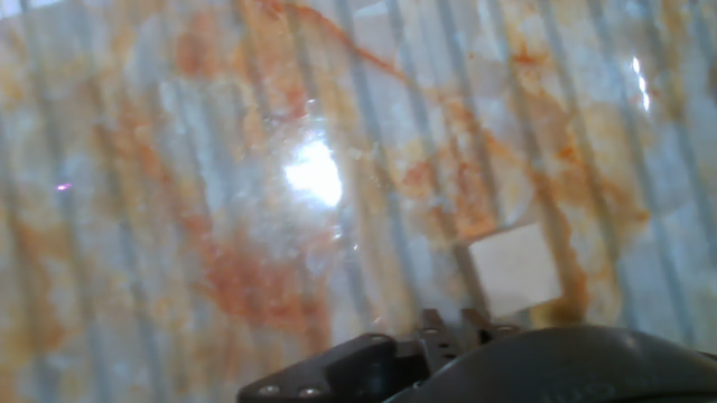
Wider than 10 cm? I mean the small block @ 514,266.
No.
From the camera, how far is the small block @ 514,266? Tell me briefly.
Somewhere near 38.5 cm.
